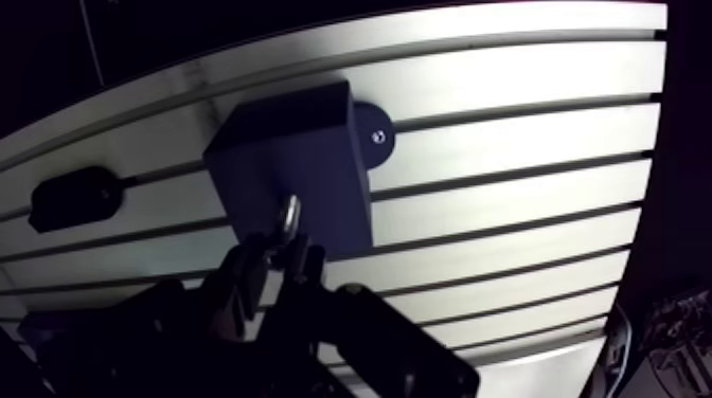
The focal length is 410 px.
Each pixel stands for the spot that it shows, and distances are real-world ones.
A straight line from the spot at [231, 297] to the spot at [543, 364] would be 16.3 inches long.
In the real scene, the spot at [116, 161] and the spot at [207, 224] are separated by 3.6 inches, point to point.
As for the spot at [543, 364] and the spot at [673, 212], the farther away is the spot at [673, 212].
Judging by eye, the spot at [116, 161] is 10.7 inches from the camera.
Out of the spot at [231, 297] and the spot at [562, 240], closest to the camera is the spot at [231, 297].
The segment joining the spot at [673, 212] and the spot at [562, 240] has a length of 68.2 inches.
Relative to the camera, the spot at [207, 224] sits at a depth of 12.3 inches.
